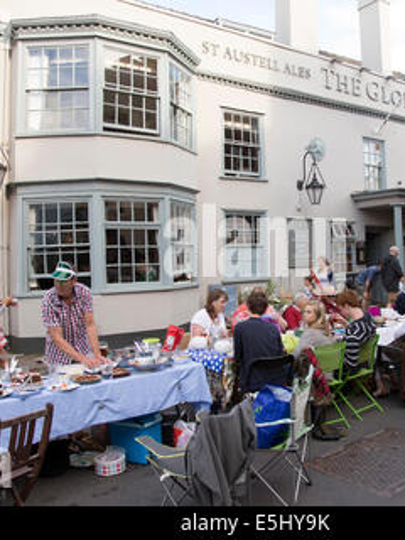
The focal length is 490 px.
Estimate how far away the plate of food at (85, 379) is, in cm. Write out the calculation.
Opposite edges: (72, 380), (101, 377)
Physical size ≈ 27.3 cm
Apparent size = √((101 - 72)² + (380 - 377)²) = 29 px
Depth = focal length · physical size / apparent size = 490 · 27.3 / 29 = 461.3 cm
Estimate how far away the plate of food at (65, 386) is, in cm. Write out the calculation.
Opposite edges: (46, 387), (79, 386)
Physical size ≈ 29.6 cm
Apparent size = √((79 - 46)² + (387 - 386)²) = 33 px
Depth = focal length · physical size / apparent size = 490 · 29.6 / 33 = 439.5 cm
